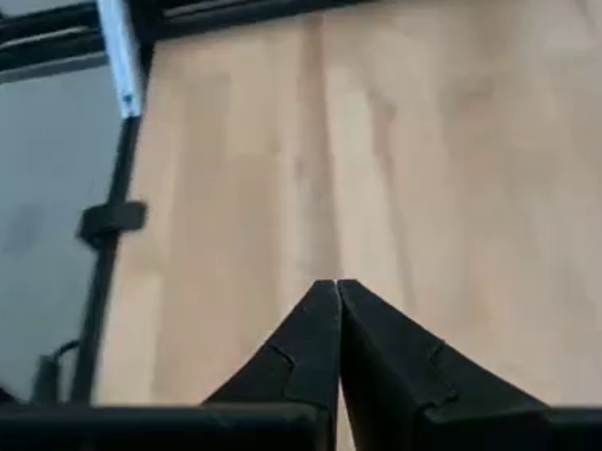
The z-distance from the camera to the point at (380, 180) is 39.9 centimeters.
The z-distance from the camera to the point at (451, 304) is 34.2 centimeters.
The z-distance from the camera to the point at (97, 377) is 35.9 centimeters.
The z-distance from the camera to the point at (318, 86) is 45.9 centimeters.
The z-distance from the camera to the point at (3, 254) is 136.6 centimeters.
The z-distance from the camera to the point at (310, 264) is 37.4 centimeters.
